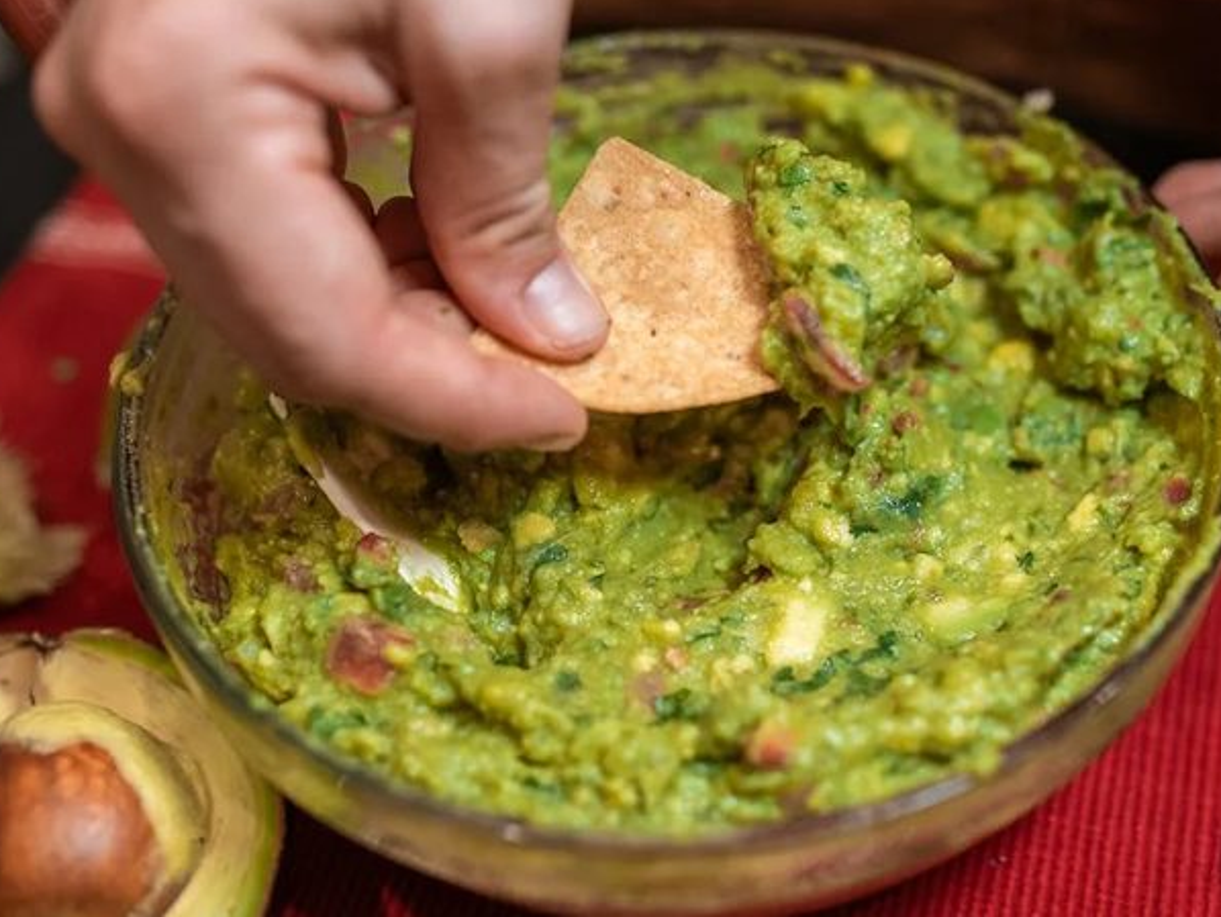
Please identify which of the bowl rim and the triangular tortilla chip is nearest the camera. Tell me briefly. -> It's the bowl rim.
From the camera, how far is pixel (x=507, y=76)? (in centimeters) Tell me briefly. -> It's roughly 43.5 centimetres from the lens.
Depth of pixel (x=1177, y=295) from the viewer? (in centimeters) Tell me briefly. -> 56.0 centimetres, roughly.
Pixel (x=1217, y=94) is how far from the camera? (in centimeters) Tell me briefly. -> It's about 69.0 centimetres away.
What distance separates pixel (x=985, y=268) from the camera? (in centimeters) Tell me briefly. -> I'd estimate 59.8 centimetres.
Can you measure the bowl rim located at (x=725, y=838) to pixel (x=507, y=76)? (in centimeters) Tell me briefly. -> They're about 13.3 centimetres apart.
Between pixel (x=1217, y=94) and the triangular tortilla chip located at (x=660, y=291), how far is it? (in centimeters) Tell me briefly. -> About 21.9 centimetres.
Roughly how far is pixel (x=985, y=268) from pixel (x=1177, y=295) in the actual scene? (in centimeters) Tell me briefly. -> Looks like 5.3 centimetres.
